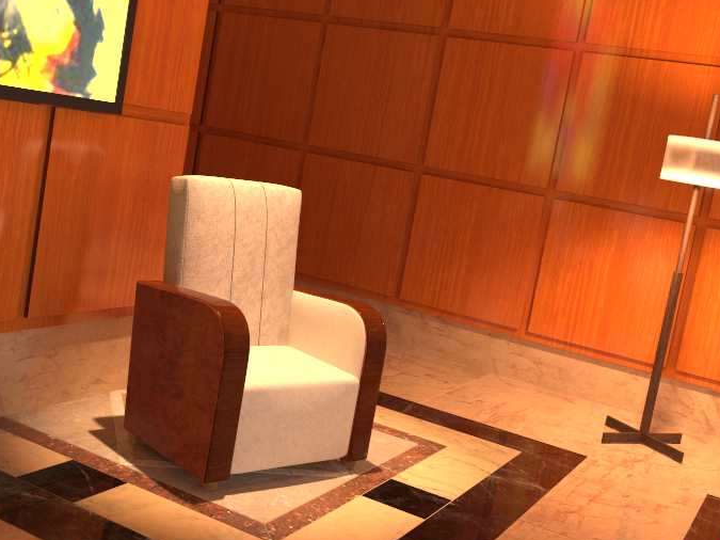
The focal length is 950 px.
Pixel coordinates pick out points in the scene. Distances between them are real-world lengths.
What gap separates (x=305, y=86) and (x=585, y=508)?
3306mm

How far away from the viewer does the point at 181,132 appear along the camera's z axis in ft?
12.6

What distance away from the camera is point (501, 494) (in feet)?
11.5

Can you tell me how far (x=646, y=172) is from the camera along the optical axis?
16.3ft

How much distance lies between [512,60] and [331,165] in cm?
128

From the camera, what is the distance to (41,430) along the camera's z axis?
3309mm

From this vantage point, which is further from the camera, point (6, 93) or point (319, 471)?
point (319, 471)

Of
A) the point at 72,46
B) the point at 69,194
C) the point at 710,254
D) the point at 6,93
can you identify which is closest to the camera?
the point at 6,93

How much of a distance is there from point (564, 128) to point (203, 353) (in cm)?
288

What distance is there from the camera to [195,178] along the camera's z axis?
3.32 meters

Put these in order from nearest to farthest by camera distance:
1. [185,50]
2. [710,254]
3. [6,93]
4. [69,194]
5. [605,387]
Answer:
[6,93] < [69,194] < [185,50] < [710,254] < [605,387]

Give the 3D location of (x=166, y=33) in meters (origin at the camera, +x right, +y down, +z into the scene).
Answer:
(-0.75, -0.92, 3.64)

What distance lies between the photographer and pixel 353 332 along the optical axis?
3413mm

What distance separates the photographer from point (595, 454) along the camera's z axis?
13.9 feet

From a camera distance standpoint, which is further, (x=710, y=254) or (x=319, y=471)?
(x=710, y=254)

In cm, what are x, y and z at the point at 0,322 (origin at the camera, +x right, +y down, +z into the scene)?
(-124, 18, 325)

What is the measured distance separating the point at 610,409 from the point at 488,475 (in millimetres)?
1636

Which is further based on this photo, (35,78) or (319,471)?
(319,471)

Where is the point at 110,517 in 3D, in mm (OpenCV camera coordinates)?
(-723, 715, 2741)

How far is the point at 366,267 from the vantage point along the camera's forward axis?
5734mm

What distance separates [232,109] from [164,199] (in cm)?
240

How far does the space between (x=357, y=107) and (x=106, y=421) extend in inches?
112

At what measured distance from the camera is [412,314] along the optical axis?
567 centimetres
